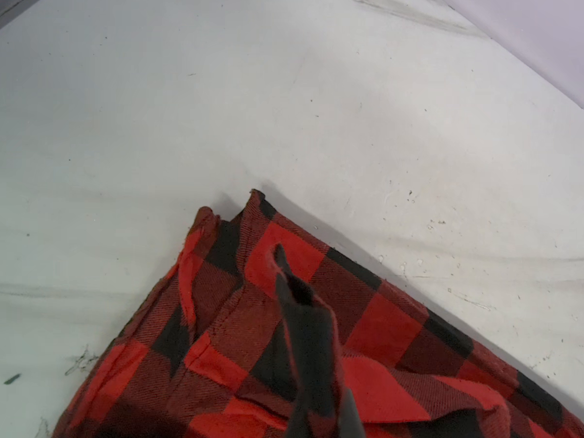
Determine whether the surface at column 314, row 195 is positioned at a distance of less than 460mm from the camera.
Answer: Yep.
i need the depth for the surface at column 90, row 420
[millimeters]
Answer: Approx. 179mm.
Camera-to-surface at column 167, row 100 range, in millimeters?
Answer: Approx. 245mm.
